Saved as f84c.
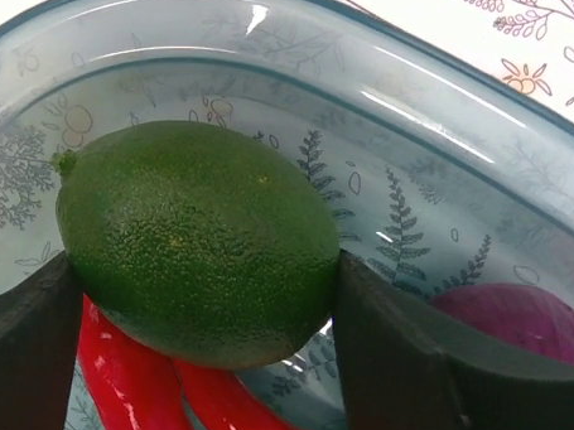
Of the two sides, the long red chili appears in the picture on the left.
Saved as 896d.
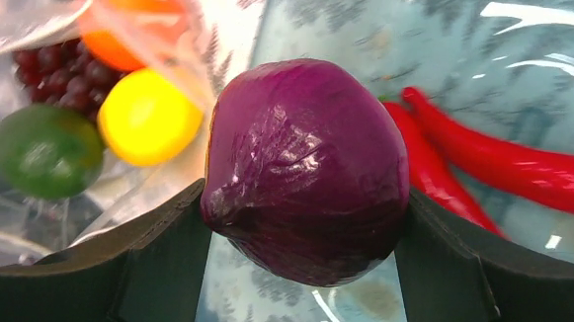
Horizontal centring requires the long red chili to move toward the left.
